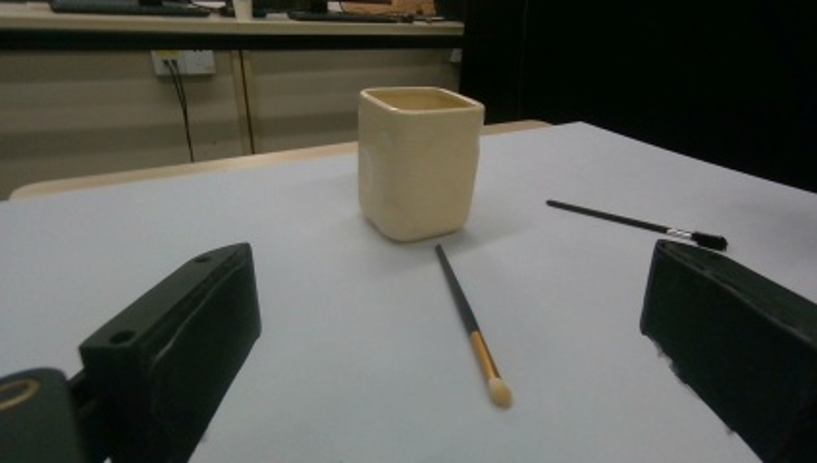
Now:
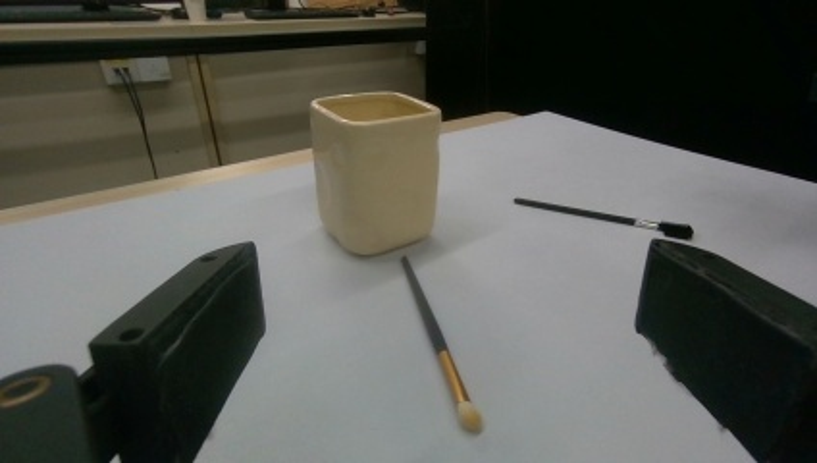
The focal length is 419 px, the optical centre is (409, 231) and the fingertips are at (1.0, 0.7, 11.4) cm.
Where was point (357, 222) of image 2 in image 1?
[396, 209]
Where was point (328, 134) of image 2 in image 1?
[375, 121]
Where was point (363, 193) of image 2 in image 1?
[404, 180]
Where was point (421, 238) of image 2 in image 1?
[455, 229]
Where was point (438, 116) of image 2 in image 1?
[481, 112]
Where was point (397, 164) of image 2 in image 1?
[439, 155]
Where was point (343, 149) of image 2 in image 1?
[389, 136]
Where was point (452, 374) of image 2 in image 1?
[484, 353]
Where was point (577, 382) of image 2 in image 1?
[604, 371]
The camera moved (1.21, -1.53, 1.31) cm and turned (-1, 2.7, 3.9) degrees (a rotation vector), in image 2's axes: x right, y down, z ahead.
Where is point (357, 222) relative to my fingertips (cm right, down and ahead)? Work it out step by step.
Match in image 1: (396, 209)
Lens distortion: small
Without the rotation = (396, 209) rotated by (1, -2.7, -3.9) degrees = (374, 203)
Shift in y = 203 - 222 = -19 px
Pixels from centre = 203 - 231 = -28 px
Depth = (focal length × move down - pixels from centre × move ahead) / shift = (419 × (-1.53) - (-28) × 1.31) / (-19) = (-641.07 - (-36.68)) / (-19) = -604.39 / (-19) = 31.8 cm
Right of the camera = (x - centre x) × depth / focal length = (357 - 409) × 31.8 / 419 = -3.9 cm
Down from the camera = (y - centre y) × depth / focal length = (222 - 231) × 31.8 / 419 = -0.7 cm
From the fingertips = (right, down, depth) - fingertips = (-3.9, -0.7, 31.8) - (1.0, 0.7, 11.4) = (-4.9, -1.4, 20.4) cm
Would the fingertips close on that exact spot? no
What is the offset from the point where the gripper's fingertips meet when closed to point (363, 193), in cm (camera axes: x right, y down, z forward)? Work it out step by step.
Match in image 1: (404, 180)
Lens distortion: small
Without the rotation = (404, 180) rotated by (1, -2.7, -3.9) degrees = (380, 174)
Shift in y = 174 - 193 = -19 px
Pixels from centre = 174 - 231 = -57 px
Depth = (focal length × move down - pixels from centre × move ahead) / shift = (419 × (-1.53) - (-57) × 1.31) / (-19) = (-641.07 - (-74.67)) / (-19) = -566.4 / (-19) = 29.8 cm
Right of the camera = (x - centre x) × depth / focal length = (363 - 409) × 29.8 / 419 = -3.3 cm
Down from the camera = (y - centre y) × depth / focal length = (193 - 231) × 29.8 / 419 = -2.7 cm
From the fingertips = (right, down, depth) - fingertips = (-3.3, -2.7, 29.8) - (1.0, 0.7, 11.4) = (-4.3, -3.4, 18.4) cm
Would the fingertips close on that exact spot? no
